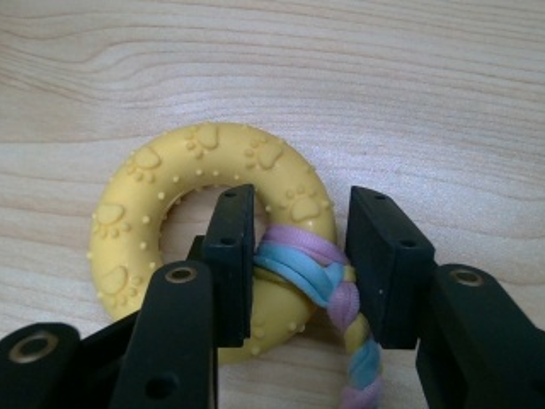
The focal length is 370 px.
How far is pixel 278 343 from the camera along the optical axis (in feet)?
0.333

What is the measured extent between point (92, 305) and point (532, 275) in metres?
0.136

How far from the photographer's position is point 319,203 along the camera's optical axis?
92mm

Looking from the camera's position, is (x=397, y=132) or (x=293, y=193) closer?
(x=293, y=193)

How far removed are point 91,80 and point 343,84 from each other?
0.091 m

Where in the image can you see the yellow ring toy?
[169,224]

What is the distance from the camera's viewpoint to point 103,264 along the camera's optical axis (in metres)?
0.090

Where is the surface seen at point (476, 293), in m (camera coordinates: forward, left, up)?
(0.065, -0.036, -0.016)

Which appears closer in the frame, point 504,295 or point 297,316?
point 504,295

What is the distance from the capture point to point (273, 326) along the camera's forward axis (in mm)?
87

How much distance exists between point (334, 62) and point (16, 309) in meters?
0.134

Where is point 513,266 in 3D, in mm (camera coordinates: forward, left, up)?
(114, -75, -19)

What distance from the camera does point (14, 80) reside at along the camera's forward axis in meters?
0.134

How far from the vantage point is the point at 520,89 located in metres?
0.129

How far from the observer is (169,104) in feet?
0.428

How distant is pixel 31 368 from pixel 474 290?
0.235ft

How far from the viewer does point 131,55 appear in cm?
13.6

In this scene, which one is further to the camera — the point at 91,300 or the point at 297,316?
the point at 91,300
